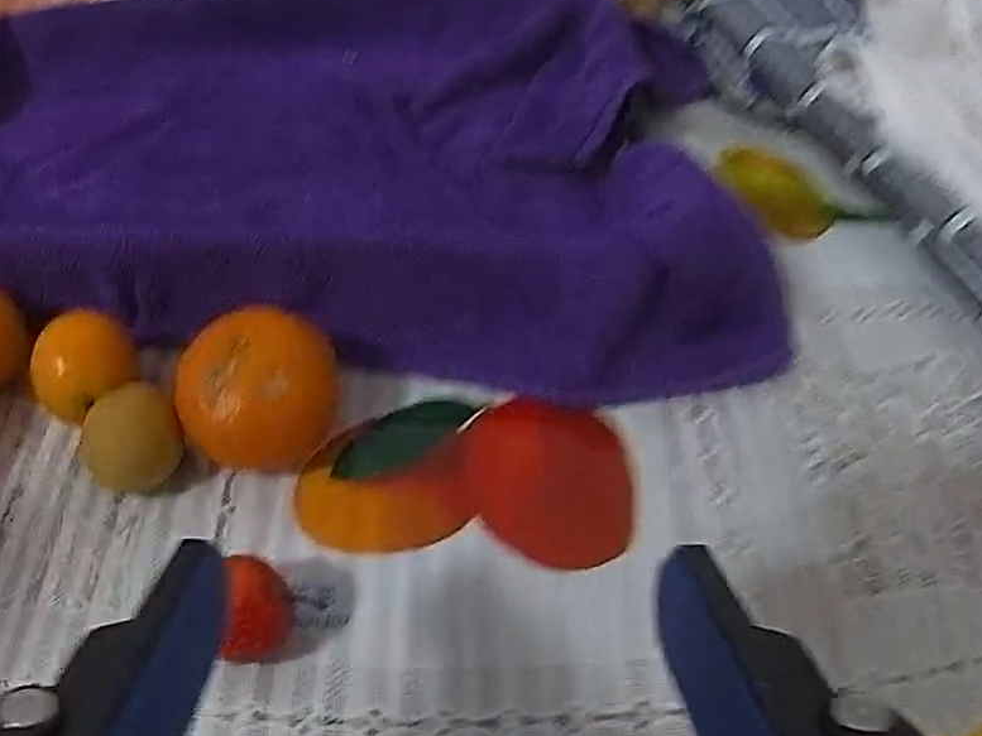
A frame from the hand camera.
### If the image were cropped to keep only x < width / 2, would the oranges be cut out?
No.

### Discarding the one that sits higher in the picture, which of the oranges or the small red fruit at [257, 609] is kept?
The small red fruit.

